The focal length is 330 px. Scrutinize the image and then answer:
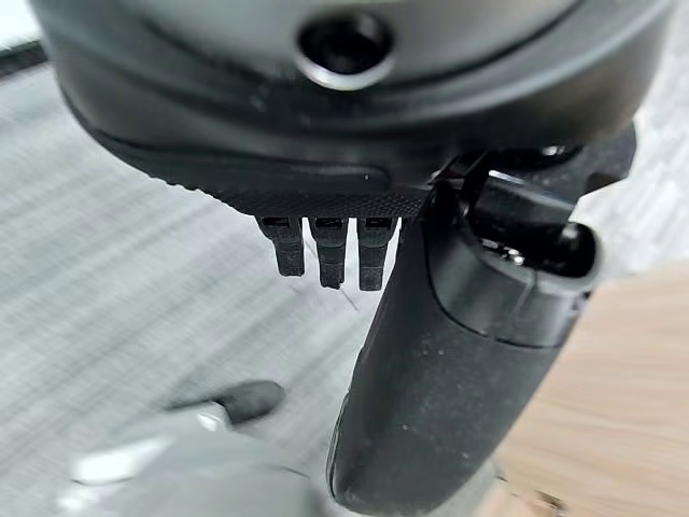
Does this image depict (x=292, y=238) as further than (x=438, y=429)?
Yes

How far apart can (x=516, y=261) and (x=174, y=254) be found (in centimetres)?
58.6

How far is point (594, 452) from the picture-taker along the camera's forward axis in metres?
0.469

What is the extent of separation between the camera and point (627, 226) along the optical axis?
1048 millimetres

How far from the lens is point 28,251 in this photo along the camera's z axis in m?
0.473

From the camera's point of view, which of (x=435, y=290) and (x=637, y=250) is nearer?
(x=435, y=290)

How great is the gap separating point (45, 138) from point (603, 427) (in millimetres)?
919

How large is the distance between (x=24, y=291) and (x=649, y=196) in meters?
1.664

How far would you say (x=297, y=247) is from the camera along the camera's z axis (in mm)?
163

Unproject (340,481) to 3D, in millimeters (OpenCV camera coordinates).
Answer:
(-5, 53, 83)

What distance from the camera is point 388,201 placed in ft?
0.264

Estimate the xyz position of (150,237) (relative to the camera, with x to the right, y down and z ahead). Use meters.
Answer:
(-0.340, -0.056, 0.532)

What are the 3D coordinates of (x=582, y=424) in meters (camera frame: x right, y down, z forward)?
(0.320, 0.219, 0.471)

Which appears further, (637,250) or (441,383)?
(637,250)

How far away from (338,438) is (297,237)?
0.090m

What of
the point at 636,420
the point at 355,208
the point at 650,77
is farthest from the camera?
the point at 636,420

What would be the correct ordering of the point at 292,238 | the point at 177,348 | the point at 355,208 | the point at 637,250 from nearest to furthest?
the point at 355,208, the point at 292,238, the point at 177,348, the point at 637,250

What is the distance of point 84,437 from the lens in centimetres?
46.0

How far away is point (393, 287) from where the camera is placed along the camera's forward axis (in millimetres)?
66

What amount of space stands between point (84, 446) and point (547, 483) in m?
0.742

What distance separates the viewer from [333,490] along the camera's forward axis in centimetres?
9.0

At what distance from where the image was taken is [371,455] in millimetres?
74

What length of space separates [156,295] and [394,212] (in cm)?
54.9
